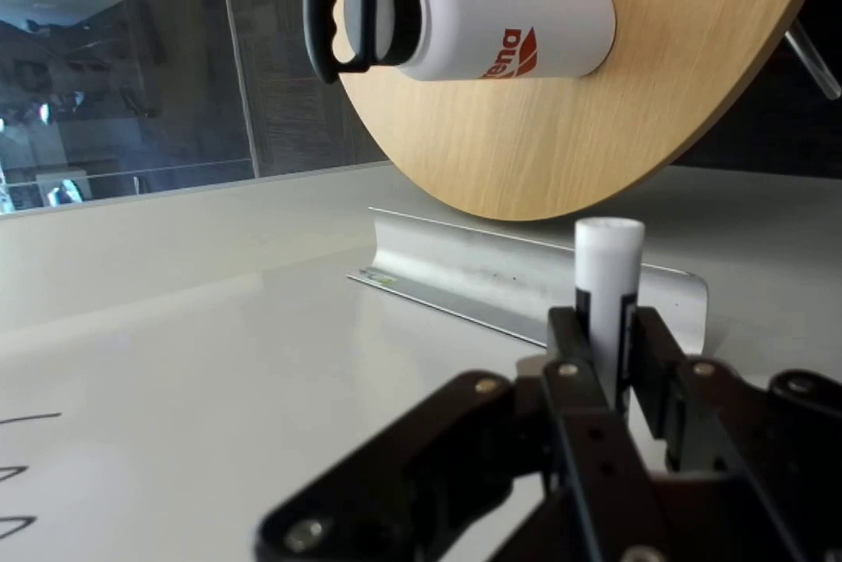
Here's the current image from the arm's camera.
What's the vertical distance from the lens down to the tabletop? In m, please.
0.486
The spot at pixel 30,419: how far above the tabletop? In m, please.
0.471
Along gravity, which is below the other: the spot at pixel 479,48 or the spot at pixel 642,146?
spot at pixel 642,146
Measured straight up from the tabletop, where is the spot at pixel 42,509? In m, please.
0.480
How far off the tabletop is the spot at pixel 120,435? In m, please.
0.444
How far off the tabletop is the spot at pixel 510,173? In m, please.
0.000
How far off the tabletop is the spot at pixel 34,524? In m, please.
0.484
